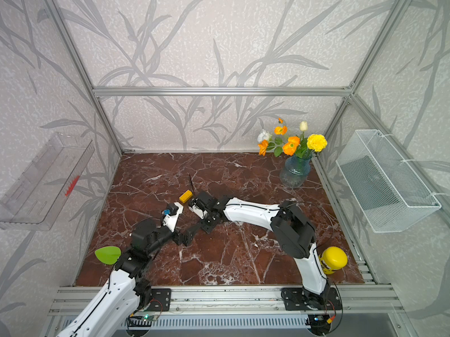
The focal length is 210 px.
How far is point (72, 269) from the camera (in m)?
0.851
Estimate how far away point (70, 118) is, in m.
0.842
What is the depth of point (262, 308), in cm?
73.8
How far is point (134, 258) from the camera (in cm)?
59.7
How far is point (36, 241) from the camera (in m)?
0.688
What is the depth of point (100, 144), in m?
1.074
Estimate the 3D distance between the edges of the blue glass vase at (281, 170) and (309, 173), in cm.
12.8
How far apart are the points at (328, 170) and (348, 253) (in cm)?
47.9
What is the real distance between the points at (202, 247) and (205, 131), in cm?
61.9
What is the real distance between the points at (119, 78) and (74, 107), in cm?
22.7
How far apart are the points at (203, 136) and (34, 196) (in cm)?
79.1
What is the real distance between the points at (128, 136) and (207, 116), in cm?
46.8
